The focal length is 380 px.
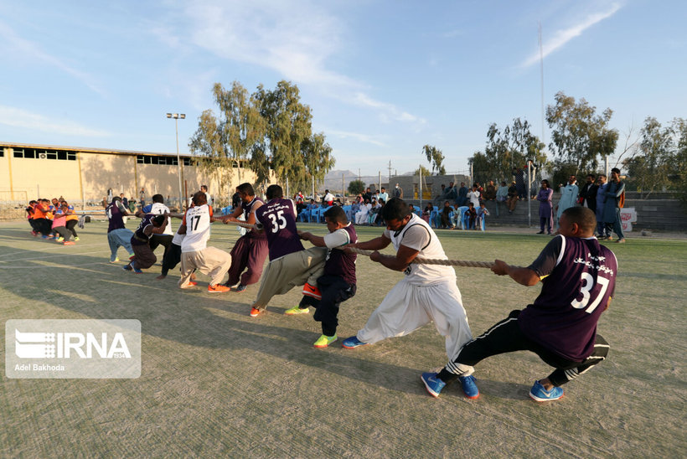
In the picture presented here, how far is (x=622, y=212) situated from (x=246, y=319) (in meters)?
15.9

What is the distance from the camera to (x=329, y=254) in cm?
457

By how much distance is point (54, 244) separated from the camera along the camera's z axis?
1359cm

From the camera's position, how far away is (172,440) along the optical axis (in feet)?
8.34

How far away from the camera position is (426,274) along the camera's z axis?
3516 millimetres

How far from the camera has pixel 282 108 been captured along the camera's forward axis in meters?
35.1

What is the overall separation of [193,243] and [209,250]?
0.99 ft

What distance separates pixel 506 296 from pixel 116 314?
5.82 metres

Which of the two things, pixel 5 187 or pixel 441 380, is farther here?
pixel 5 187

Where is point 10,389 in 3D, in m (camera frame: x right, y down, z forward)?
(-2.90, 1.40, 3.28)

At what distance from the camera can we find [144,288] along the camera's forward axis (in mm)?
6824

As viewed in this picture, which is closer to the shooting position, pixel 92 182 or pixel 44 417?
pixel 44 417

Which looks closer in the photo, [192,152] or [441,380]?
[441,380]

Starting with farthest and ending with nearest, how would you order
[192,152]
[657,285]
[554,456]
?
[192,152], [657,285], [554,456]

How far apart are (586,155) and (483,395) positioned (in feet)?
111

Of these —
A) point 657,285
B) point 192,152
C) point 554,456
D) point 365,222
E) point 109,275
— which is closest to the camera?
point 554,456

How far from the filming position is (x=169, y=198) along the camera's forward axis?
45594 millimetres

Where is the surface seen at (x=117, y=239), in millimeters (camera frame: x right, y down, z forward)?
(-5481, 254, 9133)

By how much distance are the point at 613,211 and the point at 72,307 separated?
44.3ft

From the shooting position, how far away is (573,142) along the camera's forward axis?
102 feet

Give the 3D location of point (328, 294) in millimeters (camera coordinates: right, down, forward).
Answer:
(-162, 716, 4148)

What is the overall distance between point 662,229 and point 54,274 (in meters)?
19.9

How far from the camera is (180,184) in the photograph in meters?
44.0
